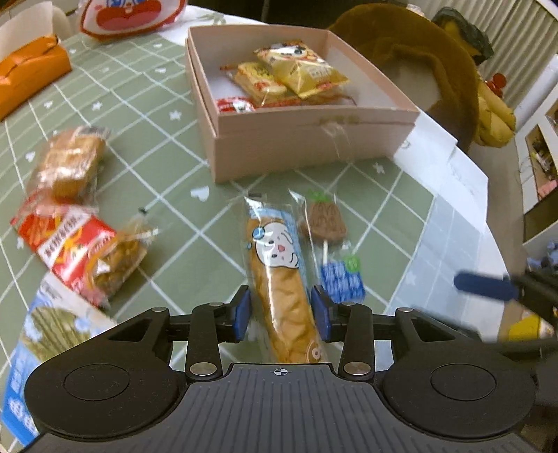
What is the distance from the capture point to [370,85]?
0.264 metres

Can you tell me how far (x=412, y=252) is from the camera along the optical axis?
8.40 inches

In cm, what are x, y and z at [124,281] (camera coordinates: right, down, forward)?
(-10.8, 3.6, 15.6)

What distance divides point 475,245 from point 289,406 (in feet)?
0.972

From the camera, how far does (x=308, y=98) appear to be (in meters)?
0.252

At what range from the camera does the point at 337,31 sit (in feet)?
1.874

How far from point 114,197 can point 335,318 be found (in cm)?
19.1

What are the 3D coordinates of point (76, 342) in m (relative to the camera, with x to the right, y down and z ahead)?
(-0.124, 0.069, 0.112)

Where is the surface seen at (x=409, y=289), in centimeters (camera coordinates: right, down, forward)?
(10.8, 5.0, 19.6)

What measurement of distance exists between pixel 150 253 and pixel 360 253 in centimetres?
15.9

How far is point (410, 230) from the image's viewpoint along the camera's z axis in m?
0.224

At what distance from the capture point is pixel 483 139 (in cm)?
130.8

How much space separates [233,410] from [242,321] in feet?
0.198

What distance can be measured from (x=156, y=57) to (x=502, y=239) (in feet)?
7.241

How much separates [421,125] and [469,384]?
376 mm

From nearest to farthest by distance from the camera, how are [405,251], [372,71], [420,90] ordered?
[405,251]
[372,71]
[420,90]

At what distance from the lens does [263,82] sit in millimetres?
250

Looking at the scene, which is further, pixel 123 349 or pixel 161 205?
pixel 161 205

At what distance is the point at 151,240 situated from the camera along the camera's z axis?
0.160 metres

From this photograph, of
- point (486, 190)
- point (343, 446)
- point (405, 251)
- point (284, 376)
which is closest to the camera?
point (343, 446)

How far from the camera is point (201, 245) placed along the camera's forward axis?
18.0cm

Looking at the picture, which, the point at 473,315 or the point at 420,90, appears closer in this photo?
the point at 473,315

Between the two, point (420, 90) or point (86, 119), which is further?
point (420, 90)
